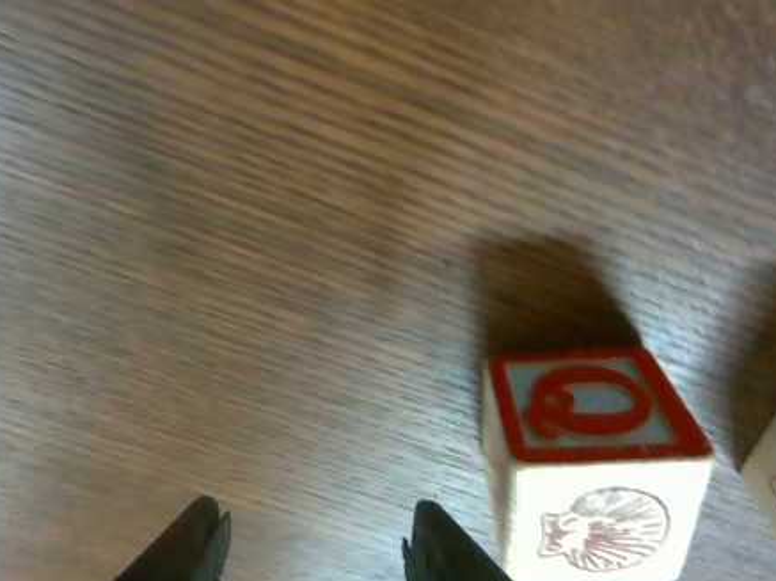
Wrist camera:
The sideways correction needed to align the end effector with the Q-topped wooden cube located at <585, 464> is 4.3 centimeters right.
